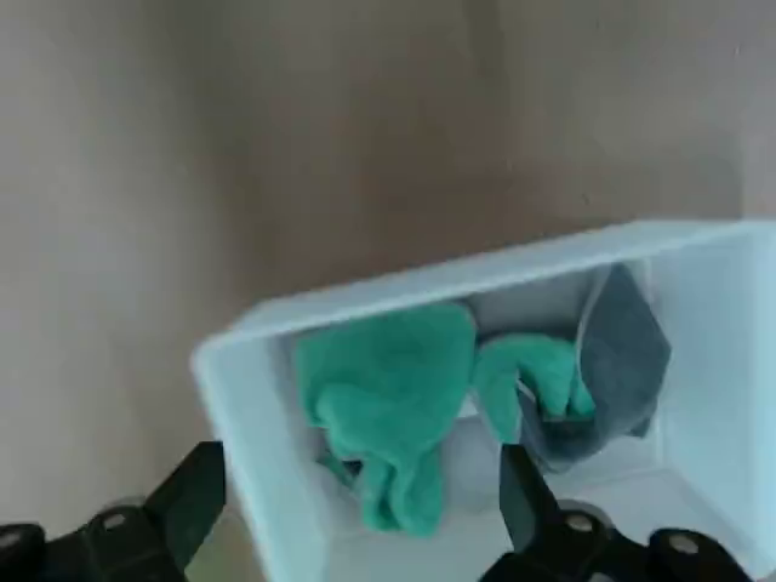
### The green cloth at x=542, y=360 is to the right of the end effector, true?
yes

### remaining TCP advance to the green cloth at x=542, y=360? Roughly is fine.
0.18 meters

